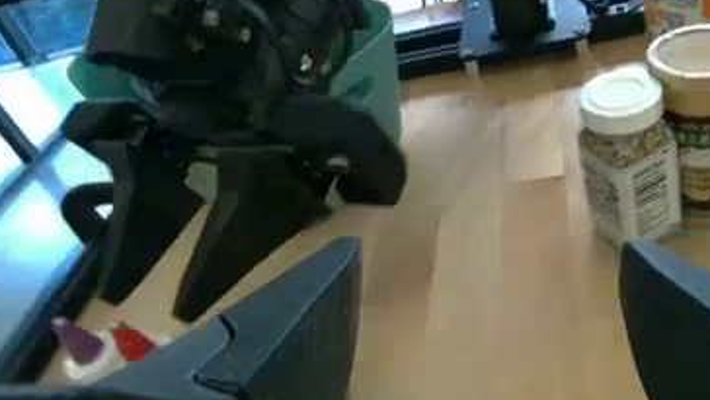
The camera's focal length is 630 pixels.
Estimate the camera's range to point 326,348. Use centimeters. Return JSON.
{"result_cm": 8.5}
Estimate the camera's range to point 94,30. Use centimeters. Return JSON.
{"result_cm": 28.1}
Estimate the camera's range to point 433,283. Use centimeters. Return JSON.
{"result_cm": 42.0}
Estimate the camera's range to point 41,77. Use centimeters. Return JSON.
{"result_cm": 384.2}
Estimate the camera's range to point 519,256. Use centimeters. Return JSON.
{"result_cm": 41.1}
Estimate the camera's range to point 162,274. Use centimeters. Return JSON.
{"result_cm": 53.4}
